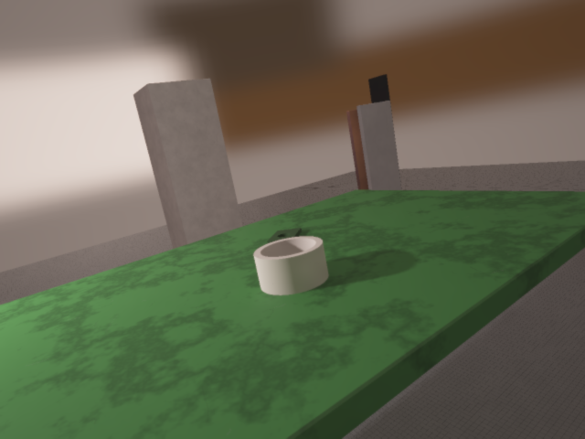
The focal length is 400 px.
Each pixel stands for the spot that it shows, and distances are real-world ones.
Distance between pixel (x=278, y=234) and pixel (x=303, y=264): 0.289 metres
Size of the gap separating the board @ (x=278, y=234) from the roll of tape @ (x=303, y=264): 0.148 metres
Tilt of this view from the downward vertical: 78°
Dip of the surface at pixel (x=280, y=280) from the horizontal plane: 90°
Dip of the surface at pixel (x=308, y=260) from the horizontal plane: 90°
